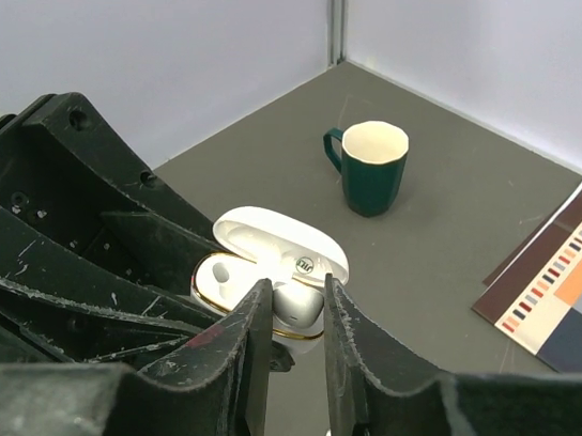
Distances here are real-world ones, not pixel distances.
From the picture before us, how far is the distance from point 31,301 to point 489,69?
28.80 inches

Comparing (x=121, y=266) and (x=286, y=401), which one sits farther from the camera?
(x=286, y=401)

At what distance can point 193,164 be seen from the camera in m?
0.690

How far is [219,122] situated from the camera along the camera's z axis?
0.785m

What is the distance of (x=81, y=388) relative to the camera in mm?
33

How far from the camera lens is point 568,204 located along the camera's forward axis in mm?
582

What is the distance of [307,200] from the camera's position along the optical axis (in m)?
0.620

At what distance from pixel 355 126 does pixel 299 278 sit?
423 mm

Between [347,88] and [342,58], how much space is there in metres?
0.133

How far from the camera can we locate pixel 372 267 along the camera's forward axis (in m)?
0.536

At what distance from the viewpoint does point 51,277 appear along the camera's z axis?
0.438 feet

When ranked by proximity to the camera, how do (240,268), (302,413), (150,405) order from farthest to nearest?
(302,413) → (240,268) → (150,405)

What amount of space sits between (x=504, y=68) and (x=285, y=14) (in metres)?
0.389

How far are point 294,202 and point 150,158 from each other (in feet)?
0.922

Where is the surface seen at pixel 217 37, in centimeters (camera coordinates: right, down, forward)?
(-11.9, -29.4, 69.4)

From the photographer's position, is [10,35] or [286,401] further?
[10,35]

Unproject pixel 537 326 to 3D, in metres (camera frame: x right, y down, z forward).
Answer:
(0.285, 0.125, 0.466)

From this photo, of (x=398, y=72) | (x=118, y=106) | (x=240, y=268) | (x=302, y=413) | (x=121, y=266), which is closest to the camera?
(x=240, y=268)

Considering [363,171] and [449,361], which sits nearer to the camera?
[449,361]

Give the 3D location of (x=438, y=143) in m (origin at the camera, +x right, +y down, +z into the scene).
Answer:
(0.244, -0.123, 0.687)

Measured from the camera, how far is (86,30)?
55.6 centimetres

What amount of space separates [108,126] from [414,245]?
46.3 cm

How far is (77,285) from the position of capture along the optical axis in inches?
5.38
